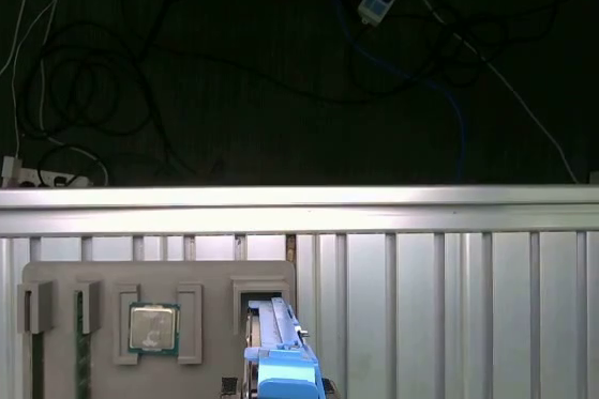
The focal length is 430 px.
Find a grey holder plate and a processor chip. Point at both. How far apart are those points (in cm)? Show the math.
Grey holder plate: pixel (204, 281), depth ≈ 32.4 cm
Processor chip: pixel (152, 328), depth ≈ 31.1 cm
Difference across the image ≈ 4.9 cm
Depth difference = 32.4 - 31.1 = 1.3 cm
Total distance = √(difference across the image² + depth difference²) = √(4.9² + 1.3²) = 5.1 cm
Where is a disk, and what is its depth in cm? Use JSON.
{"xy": [275, 340], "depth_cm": 17.2}
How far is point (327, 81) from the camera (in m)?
1.178
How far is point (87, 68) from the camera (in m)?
1.162
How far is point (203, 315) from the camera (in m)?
0.323
